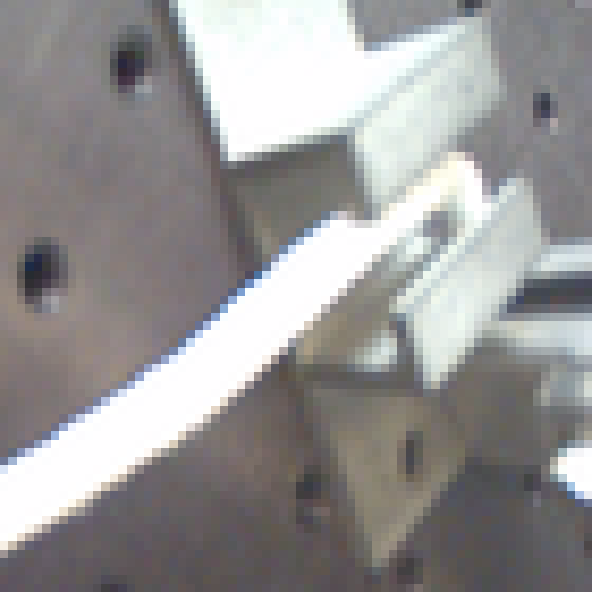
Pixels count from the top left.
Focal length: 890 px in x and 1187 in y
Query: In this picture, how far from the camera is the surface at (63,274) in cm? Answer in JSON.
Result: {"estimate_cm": 10.8}
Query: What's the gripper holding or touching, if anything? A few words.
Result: Can't tell, no clear gripper visible
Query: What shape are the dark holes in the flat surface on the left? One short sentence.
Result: They look round.
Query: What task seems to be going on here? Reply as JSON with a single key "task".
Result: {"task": "likely routing a white cable-like strip through a metal fixture"}
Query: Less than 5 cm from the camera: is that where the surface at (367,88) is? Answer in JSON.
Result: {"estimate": false}
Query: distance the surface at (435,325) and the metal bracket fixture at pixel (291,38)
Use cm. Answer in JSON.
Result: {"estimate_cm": 3.9}
